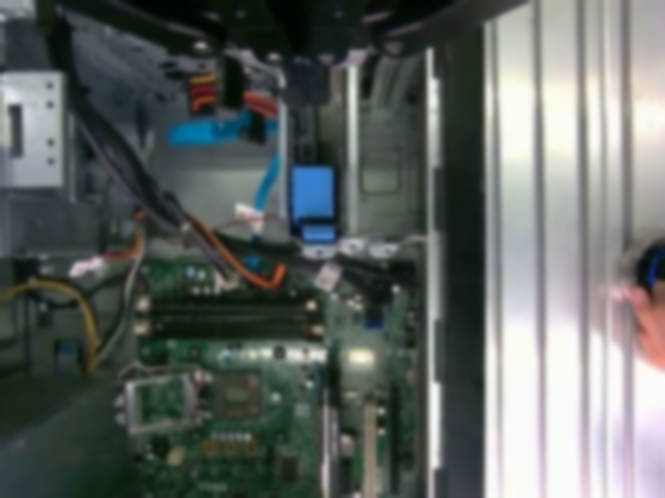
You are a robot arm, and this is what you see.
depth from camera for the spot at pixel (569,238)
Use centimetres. 37.2cm
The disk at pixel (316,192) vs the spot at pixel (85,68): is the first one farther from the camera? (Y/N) N
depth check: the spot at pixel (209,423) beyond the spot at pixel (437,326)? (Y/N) Y
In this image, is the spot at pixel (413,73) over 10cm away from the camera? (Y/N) Y
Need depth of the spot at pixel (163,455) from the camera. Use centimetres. 36.1cm
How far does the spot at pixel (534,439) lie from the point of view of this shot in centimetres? 37.4cm
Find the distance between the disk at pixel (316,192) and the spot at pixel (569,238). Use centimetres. 27.3cm
